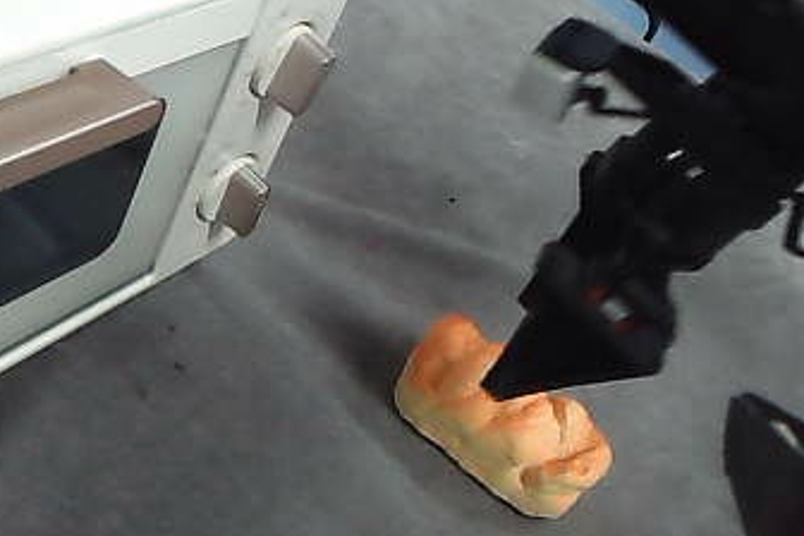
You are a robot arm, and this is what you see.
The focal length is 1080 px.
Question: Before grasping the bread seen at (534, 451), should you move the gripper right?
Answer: yep

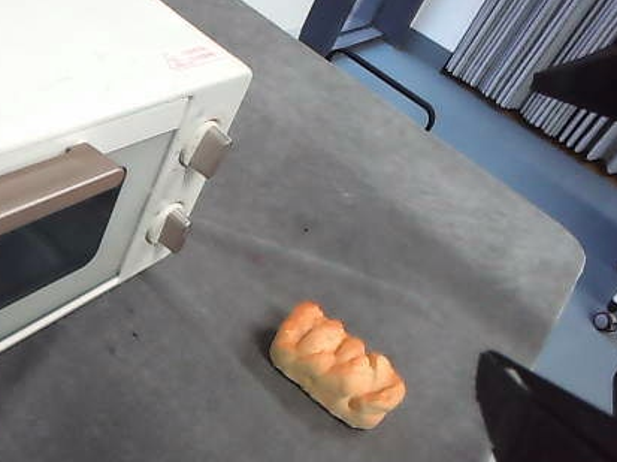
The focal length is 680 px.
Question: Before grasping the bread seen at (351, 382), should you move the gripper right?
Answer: yep

